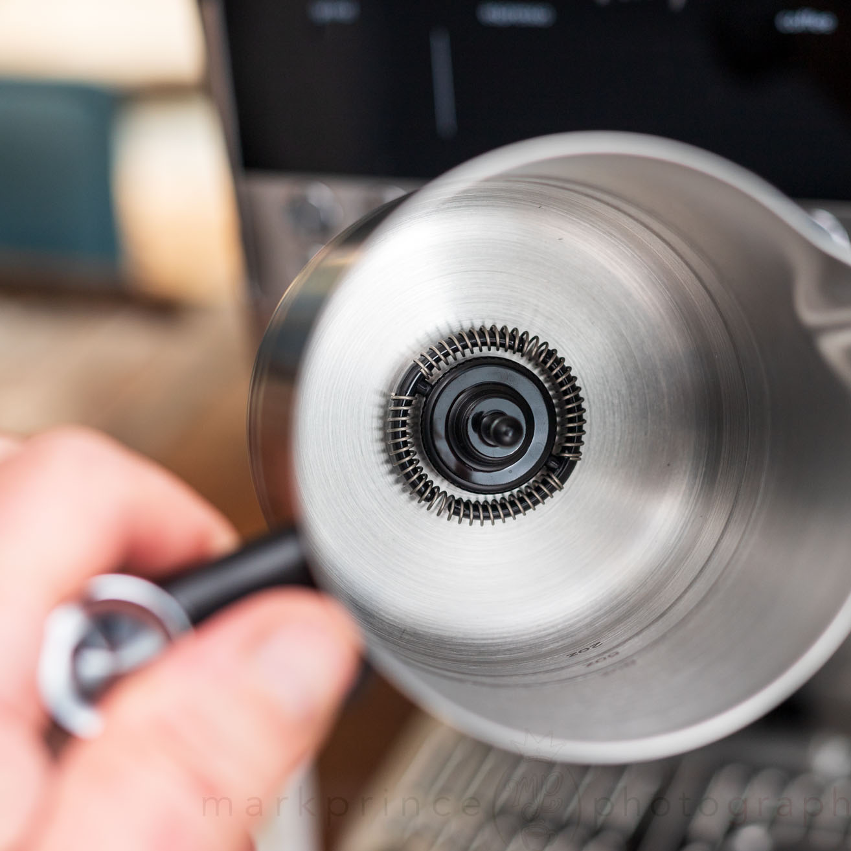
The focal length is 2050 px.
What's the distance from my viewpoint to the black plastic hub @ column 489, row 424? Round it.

approx. 32 centimeters

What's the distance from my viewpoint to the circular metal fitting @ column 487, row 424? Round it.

approx. 32 centimeters

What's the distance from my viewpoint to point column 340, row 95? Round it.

approx. 39 centimeters

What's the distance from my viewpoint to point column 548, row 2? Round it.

approx. 36 centimeters

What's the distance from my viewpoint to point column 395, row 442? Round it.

approx. 32 centimeters

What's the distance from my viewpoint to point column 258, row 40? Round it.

approx. 39 centimeters

